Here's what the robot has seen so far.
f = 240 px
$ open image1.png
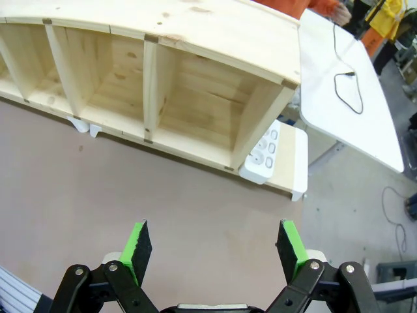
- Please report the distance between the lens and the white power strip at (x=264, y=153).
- approximately 0.530 meters
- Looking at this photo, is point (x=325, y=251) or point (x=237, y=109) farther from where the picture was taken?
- point (x=325, y=251)
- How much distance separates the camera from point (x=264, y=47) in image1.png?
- approximately 0.302 meters
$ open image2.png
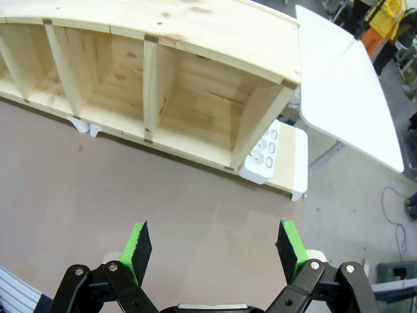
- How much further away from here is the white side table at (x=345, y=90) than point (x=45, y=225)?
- approximately 0.524 meters
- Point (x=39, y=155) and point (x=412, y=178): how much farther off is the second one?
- approximately 1.685 meters
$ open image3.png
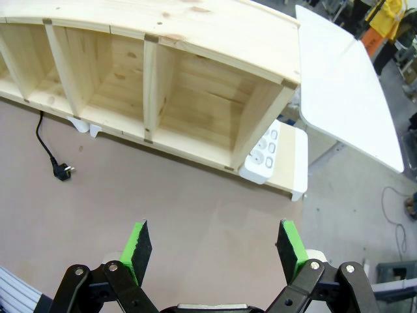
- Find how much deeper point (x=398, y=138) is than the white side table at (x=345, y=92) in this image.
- approximately 1.521 meters
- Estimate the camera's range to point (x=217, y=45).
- approximately 0.279 meters
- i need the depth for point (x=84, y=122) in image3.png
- approximately 0.522 meters
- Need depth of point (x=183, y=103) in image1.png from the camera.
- approximately 0.564 meters
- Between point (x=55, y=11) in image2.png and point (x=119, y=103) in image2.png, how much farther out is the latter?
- approximately 0.264 meters
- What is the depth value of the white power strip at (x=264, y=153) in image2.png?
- approximately 0.530 meters
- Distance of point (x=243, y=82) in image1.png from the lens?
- approximately 0.527 meters
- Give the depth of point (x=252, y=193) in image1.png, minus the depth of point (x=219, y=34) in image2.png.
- 0.286 meters
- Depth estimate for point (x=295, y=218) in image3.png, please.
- approximately 0.574 meters
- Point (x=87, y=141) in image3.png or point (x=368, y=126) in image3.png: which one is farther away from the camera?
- point (x=368, y=126) in image3.png
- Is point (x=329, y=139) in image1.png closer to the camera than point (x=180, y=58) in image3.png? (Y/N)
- N
